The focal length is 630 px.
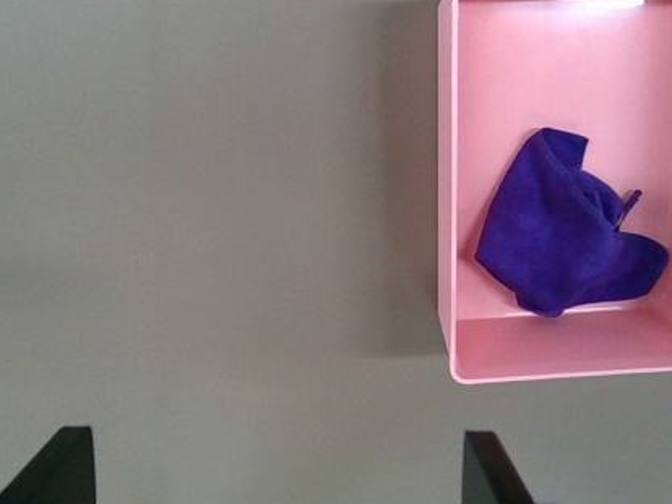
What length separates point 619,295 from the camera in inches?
24.11

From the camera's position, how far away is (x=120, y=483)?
67.0 centimetres

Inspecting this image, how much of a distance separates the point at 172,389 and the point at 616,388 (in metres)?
0.452

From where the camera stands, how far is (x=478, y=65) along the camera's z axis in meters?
0.542

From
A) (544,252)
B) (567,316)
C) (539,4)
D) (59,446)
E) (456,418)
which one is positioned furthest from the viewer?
(456,418)

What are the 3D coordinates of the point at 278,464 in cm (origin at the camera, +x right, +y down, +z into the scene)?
(-6.0, 22.2, 67.0)

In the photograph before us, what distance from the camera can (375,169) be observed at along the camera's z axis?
570 mm

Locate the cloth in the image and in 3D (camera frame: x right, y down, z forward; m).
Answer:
(565, 230), at (0.202, -0.019, 0.555)

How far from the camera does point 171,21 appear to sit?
519 mm

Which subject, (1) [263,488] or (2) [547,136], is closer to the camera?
(2) [547,136]

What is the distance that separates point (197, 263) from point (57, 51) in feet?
0.730

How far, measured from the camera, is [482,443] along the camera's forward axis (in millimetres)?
142

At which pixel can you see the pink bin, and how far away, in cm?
(448, 182), 50.6 cm

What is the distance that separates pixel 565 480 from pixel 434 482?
14.3 centimetres

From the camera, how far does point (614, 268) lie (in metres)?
0.587

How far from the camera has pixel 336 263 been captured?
1.961 feet

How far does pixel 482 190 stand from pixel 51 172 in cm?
39.3

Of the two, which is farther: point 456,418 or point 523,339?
point 456,418

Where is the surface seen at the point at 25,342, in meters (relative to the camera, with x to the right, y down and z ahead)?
(-0.303, 0.088, 0.612)
